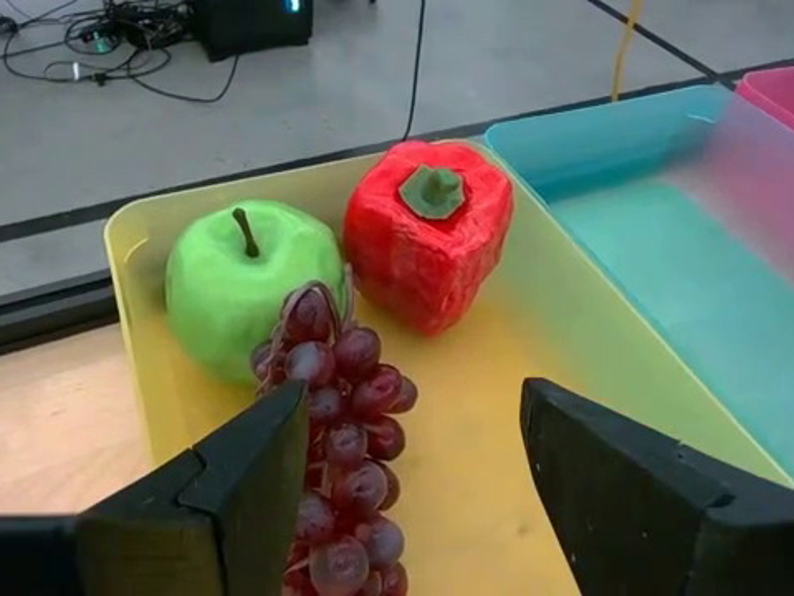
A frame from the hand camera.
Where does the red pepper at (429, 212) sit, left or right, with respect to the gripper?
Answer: Right
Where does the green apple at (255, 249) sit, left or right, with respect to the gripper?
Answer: Left
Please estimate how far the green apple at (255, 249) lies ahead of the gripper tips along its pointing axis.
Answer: About 10.2cm
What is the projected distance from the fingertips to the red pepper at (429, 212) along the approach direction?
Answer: About 12.8cm
